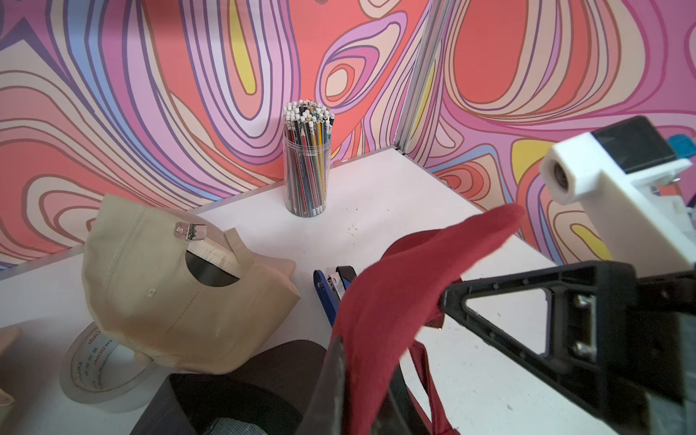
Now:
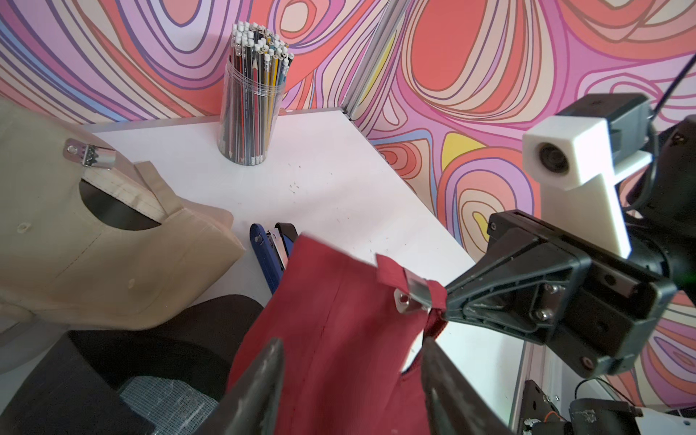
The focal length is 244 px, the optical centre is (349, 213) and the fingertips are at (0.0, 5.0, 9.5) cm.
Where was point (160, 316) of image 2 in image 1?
[236, 361]
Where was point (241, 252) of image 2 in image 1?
[297, 297]
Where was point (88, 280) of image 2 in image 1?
[189, 330]
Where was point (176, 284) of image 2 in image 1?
[248, 331]
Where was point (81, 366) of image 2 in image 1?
[174, 404]
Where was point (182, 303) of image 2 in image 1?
[253, 348]
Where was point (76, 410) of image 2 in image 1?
out of view
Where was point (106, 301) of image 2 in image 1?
[200, 348]
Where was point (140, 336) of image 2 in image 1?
[221, 380]
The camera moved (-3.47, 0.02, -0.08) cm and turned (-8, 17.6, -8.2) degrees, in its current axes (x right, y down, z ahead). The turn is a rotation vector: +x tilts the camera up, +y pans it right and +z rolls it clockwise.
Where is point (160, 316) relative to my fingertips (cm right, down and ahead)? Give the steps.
In image 1: (236, 361)
Lens distortion: small
Corrected for the turn = (236, 361) rotated by (8, -17.6, 8.2) degrees = (118, 320)
Parallax in x = 118 − 160 = -42 px
Pixels from centre = 118 − 349 = -231 px
Depth = (focal length × move right − pixels from centre × move ahead) / parallax = (244 × (-3.47) − (-231) × (-0.08)) / (-42) = (-846.68 − 18.48) / (-42) = -865.16 / (-42) = 20.6 cm
Right of the camera ≈ -16.0 cm
Down from the camera ≈ 8.2 cm
Offset = (right, down, depth) − fingertips = (-16.0, 8.2, 20.6) − (0.0, 5.0, 9.5) = (-16.0, 3.2, 11.1) cm
Would closing now pinch that exact spot? no
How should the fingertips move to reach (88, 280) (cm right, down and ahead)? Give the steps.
In image 1: (189, 330)
Lens distortion: small
Corrected for the turn = (189, 330) rotated by (8, -17.6, 8.2) degrees = (46, 285)
Parallax in x = 46 − 88 = -42 px
Pixels from centre = 46 − 349 = -303 px
Depth = (focal length × move right − pixels from centre × move ahead) / parallax = (244 × (-3.47) − (-303) × (-0.08)) / (-42) = (-846.68 − 24.24) / (-42) = -870.92 / (-42) = 20.7 cm
Right of the camera ≈ -22.2 cm
Down from the camera ≈ 5.3 cm
Offset = (right, down, depth) − fingertips = (-22.2, 5.3, 20.7) − (0.0, 5.0, 9.5) = (-22.2, 0.3, 11.2) cm
Would closing now pinch that exact spot? no
